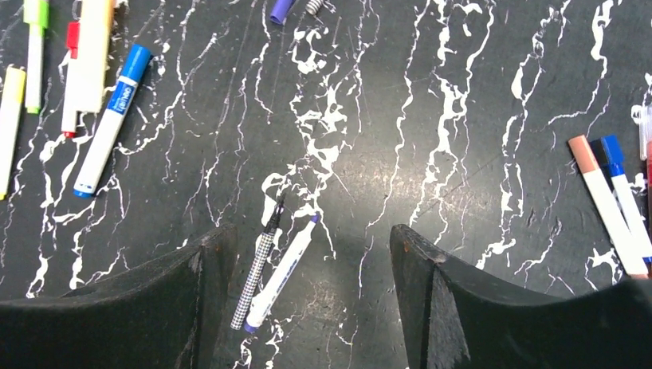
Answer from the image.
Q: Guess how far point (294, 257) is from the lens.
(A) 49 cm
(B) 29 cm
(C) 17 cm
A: (B) 29 cm
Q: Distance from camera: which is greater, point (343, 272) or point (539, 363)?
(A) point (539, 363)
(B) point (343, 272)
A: (B) point (343, 272)
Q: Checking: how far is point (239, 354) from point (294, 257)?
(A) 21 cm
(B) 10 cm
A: (B) 10 cm
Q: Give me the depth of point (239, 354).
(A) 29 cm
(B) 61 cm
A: (A) 29 cm
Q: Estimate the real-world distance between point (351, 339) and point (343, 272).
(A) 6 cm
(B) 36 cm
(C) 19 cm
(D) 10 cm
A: (A) 6 cm
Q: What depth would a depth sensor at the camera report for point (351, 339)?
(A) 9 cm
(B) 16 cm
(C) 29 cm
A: (C) 29 cm
